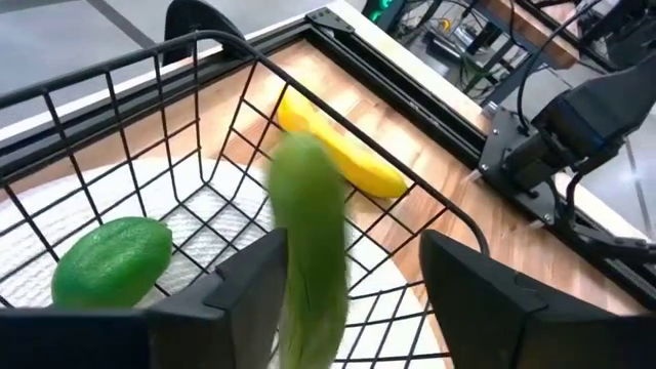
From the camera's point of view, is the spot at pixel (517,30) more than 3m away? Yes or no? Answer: no
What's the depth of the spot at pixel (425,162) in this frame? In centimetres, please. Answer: 43.2cm.
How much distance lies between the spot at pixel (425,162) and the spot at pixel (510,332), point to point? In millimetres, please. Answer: Straight line: 384mm.
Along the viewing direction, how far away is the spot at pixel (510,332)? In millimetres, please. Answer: I'd estimate 63mm.
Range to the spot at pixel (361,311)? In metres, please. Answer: Approximately 0.277m.
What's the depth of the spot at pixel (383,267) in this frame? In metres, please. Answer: It's 0.311m away.
